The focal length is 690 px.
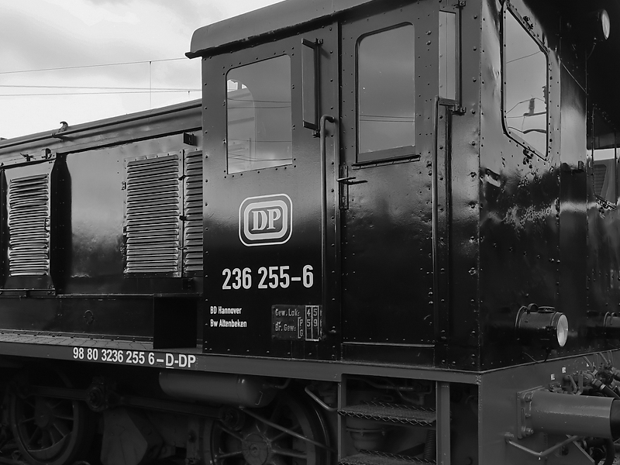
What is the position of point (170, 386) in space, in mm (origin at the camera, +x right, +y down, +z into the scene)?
(-1040, 1144, 5076)

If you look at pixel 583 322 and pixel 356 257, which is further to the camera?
pixel 583 322

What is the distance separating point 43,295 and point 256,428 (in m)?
2.88

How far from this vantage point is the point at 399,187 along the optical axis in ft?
13.5

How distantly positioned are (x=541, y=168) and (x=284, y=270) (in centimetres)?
183

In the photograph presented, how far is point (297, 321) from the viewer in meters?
4.39

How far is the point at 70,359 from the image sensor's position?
5539 mm

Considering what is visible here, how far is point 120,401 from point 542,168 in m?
3.93

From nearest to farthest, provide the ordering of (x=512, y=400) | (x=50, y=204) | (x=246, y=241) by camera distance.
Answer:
1. (x=512, y=400)
2. (x=246, y=241)
3. (x=50, y=204)

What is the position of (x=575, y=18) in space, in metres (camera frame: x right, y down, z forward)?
(1.90, -1.53, 5.17)

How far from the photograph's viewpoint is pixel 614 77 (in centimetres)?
599

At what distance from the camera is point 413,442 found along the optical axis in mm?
4324

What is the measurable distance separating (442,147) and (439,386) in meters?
1.31

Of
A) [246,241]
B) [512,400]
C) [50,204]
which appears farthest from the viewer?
[50,204]

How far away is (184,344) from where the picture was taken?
532cm

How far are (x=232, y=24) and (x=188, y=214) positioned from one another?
1669 millimetres

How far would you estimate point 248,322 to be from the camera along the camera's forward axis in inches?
183

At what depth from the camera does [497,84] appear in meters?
4.12

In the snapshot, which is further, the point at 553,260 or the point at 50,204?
the point at 50,204

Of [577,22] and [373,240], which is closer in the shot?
[373,240]

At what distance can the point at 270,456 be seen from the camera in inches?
197

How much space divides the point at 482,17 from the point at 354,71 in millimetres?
801

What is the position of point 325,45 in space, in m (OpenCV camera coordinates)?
(0.09, -1.18, 4.41)
